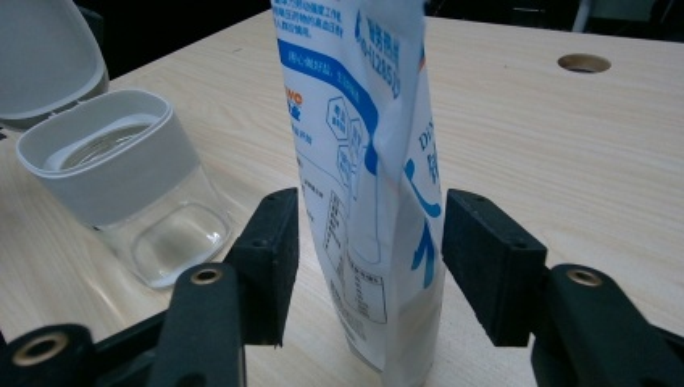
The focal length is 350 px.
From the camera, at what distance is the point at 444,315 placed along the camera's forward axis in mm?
196

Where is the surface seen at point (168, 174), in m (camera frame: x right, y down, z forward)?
(-0.096, -0.010, 0.193)

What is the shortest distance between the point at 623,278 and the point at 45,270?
1.258 ft

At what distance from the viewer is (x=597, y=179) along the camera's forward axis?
253 mm

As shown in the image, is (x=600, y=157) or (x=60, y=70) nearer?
(x=60, y=70)

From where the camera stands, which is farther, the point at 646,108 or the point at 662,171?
the point at 646,108

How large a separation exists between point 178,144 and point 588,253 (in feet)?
0.820

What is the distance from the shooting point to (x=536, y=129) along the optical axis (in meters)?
0.304

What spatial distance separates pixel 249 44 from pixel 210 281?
0.553 meters

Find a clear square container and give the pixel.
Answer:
(121,170)

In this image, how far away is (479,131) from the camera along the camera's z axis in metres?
0.313

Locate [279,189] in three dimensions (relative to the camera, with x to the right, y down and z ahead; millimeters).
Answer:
(-51, -3, 290)

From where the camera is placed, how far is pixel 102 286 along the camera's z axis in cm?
23.9

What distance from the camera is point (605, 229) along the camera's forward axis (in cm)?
22.2

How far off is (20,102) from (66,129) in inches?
1.07

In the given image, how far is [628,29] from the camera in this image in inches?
52.63

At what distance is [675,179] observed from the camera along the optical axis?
0.244m

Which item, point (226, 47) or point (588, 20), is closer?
point (226, 47)
